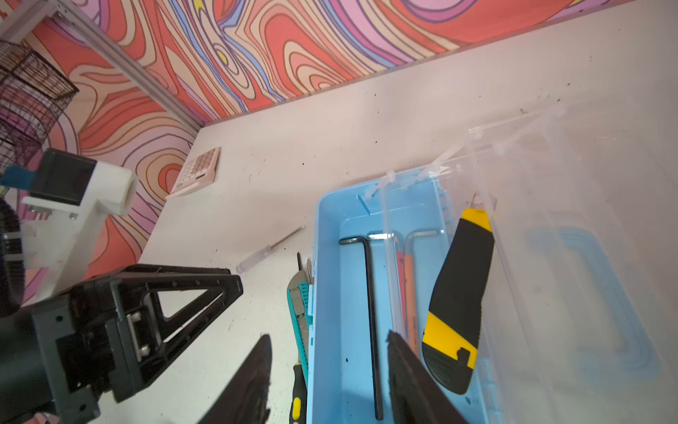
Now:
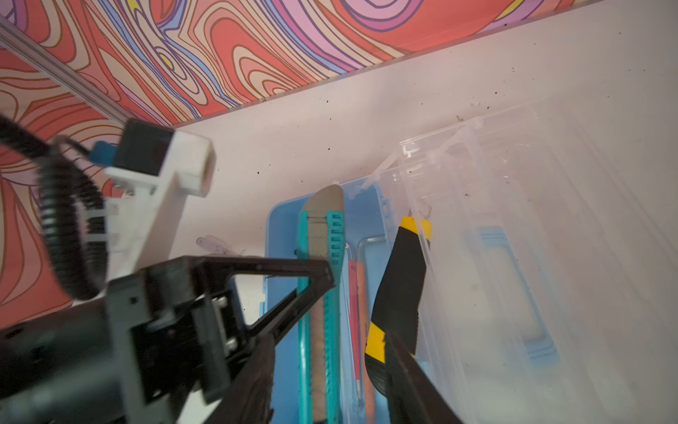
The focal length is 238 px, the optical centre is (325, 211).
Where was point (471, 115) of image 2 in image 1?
[537, 107]
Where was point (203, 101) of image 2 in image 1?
[252, 95]
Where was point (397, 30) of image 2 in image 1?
[454, 21]
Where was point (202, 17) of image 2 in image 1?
[259, 13]
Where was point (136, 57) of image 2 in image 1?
[196, 53]
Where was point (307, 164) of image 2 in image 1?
[353, 157]
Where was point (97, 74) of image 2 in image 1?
[161, 70]
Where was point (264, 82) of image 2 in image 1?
[311, 76]
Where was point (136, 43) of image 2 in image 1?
[197, 40]
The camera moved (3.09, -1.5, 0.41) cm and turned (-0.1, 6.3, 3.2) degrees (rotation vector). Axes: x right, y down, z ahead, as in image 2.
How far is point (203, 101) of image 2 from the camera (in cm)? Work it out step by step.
Match in image 1: (252, 95)
Lens distortion: small, but non-square pixels can throw off triangulation
Depth ~ 63.6 cm
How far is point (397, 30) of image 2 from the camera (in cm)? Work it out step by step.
Match in image 1: (454, 21)
Lens distortion: small, but non-square pixels can throw off triangulation
Depth ~ 43.9 cm
